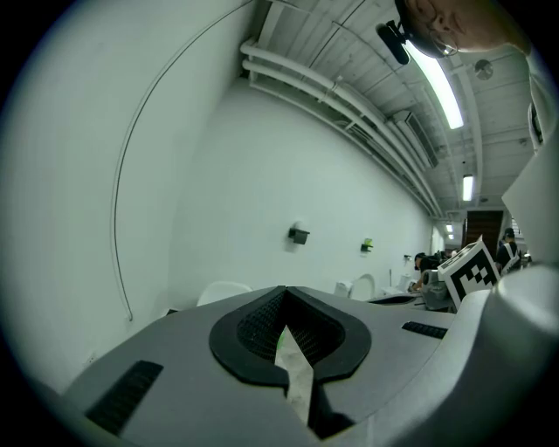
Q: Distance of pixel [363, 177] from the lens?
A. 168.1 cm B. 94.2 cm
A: A.
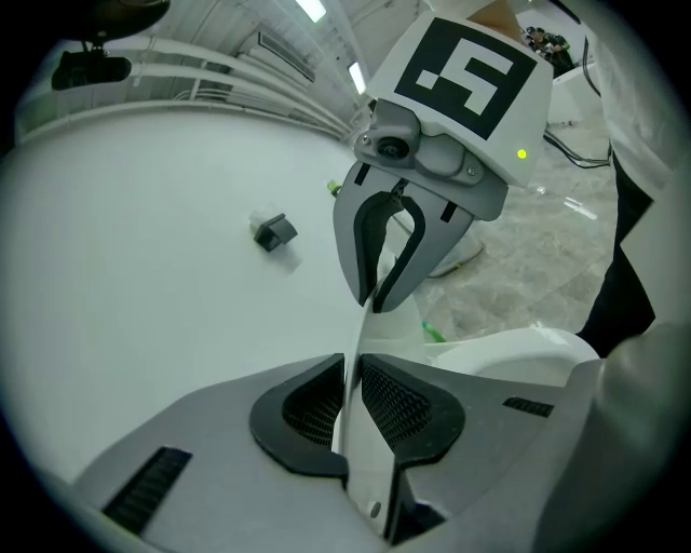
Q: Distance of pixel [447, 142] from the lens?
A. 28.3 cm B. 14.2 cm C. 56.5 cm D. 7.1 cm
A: D.
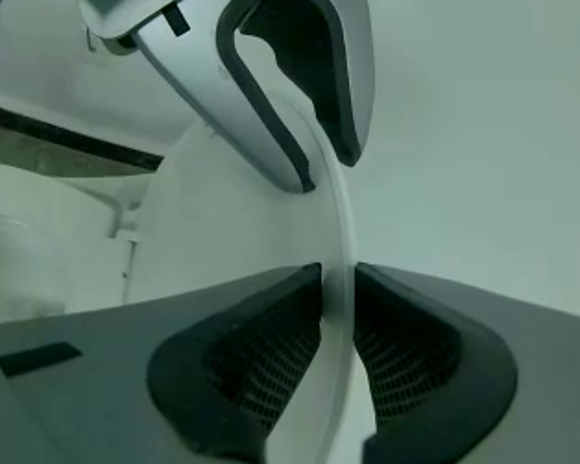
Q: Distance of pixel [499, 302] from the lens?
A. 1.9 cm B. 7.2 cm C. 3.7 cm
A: B.
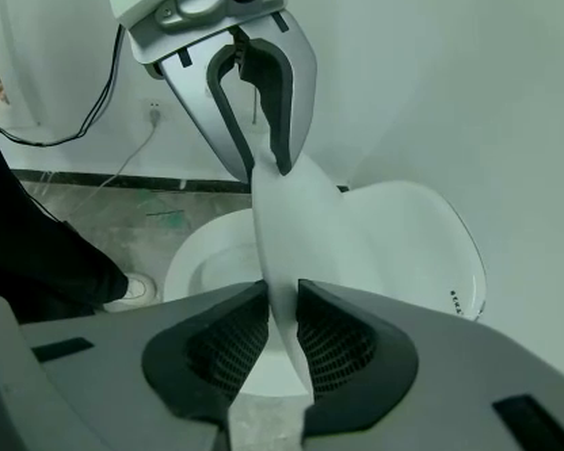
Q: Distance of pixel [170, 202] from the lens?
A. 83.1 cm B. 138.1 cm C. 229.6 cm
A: A.
